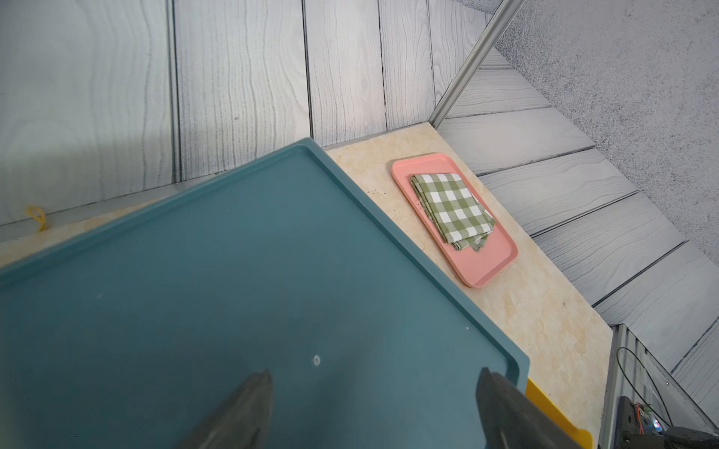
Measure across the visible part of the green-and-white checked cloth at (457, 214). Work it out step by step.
Actual span ≈ 19.2 cm
Opposite edges: (425, 174), (483, 246)
Span in the image = sqrt((483 - 425)^2 + (246 - 174)^2) = 92 px
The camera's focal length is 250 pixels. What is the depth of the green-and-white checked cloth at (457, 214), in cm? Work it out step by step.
Depth = focal length * actual span / span in the image = 250 * 19.2 / 92 = 52.2 cm
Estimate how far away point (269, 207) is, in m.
0.14
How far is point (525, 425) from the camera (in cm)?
6.5
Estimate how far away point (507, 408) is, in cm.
7.3
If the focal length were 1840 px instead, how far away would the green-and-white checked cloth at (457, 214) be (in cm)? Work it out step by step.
Depth = focal length * actual span / span in the image = 1840 * 19.2 / 92 = 384.0 cm
